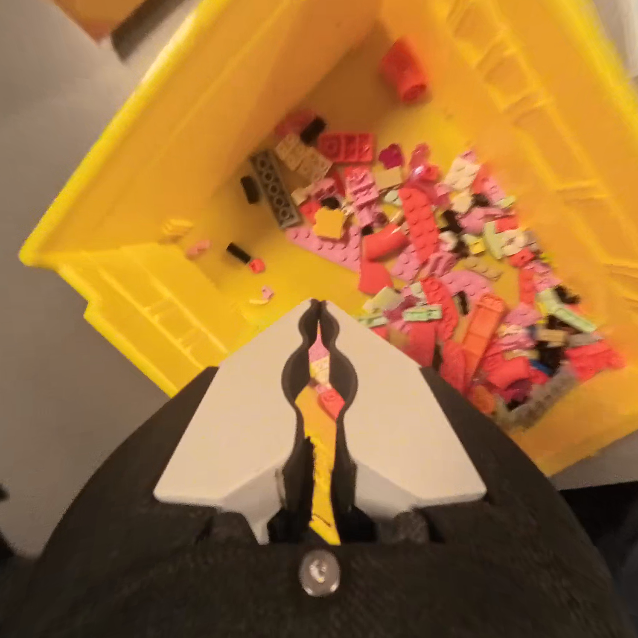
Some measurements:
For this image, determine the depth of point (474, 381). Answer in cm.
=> 24.9 centimeters
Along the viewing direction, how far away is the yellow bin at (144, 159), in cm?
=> 15.7 centimeters
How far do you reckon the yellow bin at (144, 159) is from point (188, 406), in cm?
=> 12.6 centimeters
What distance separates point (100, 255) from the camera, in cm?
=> 18.4 centimeters
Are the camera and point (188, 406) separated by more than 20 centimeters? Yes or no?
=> no
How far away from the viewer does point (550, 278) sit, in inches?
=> 8.9 inches
